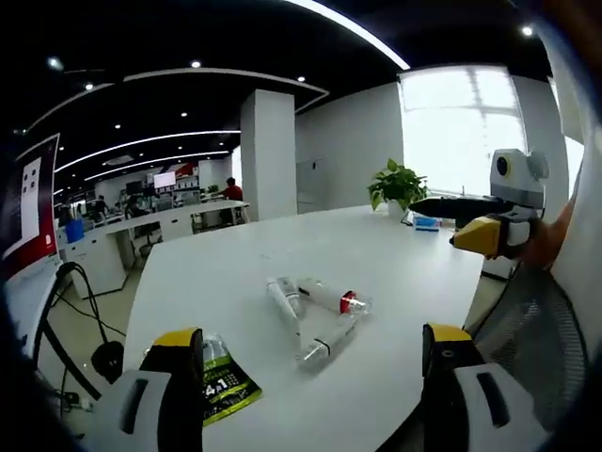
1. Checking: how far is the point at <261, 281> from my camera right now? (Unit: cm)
I'd say 48.7 cm.
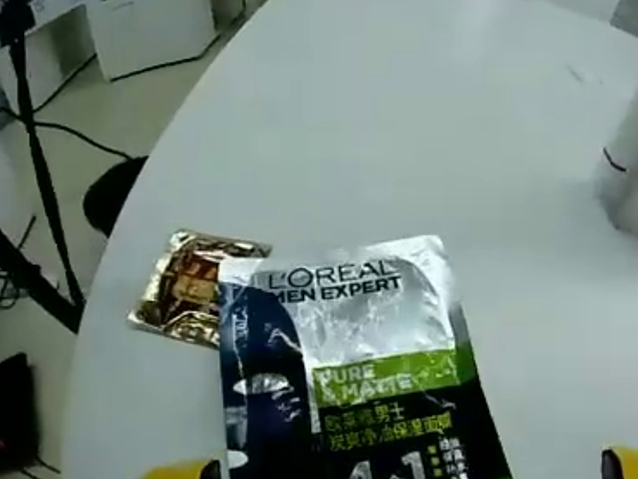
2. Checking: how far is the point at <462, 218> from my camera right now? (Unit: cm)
I'd say 20.1 cm.
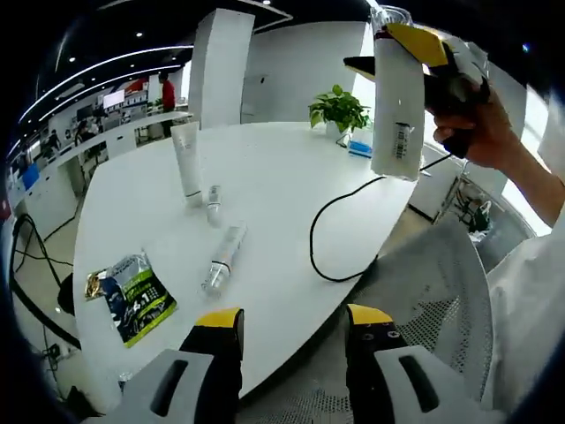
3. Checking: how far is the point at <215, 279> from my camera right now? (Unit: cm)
I'd say 22.6 cm.
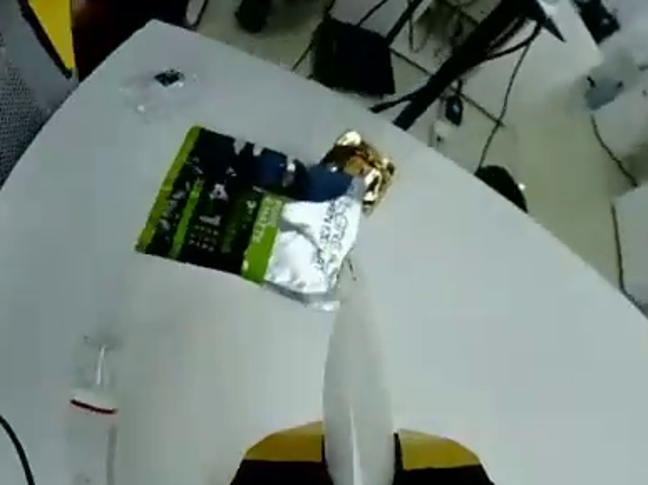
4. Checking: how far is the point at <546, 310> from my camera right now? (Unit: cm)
I'd say 34.5 cm.
